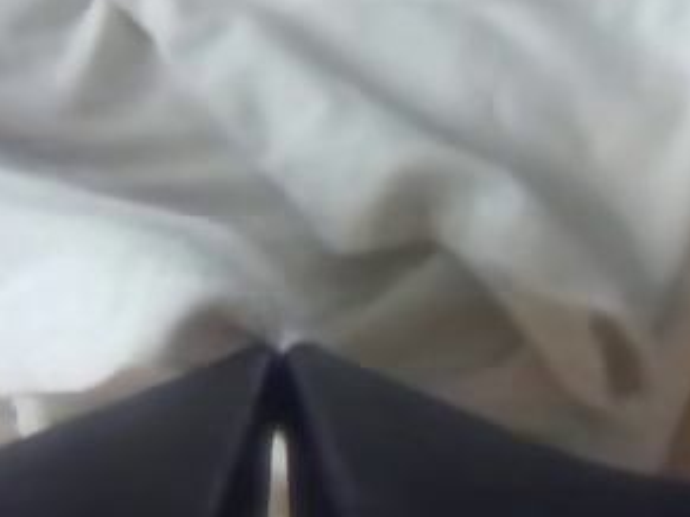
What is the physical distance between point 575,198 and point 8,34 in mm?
232

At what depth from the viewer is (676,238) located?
0.778 ft

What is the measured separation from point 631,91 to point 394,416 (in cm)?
21.1

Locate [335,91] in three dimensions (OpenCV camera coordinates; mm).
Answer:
(-3, -55, 265)

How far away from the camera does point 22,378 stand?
23.6 centimetres

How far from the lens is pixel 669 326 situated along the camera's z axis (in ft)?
0.756

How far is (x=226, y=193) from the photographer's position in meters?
0.271

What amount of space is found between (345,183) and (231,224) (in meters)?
0.038

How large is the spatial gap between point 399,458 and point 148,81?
0.256m

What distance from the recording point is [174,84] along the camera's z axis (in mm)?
286

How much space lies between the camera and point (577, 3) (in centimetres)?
26.5

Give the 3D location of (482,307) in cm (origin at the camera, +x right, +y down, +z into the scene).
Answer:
(4.1, 1.5, 24.0)

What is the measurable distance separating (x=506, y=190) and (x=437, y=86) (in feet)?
0.155

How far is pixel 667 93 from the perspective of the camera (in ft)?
0.814

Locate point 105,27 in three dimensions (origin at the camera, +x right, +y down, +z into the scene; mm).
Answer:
(-94, -90, 301)

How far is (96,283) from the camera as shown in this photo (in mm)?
231

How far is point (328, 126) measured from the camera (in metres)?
0.260

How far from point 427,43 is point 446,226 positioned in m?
0.070
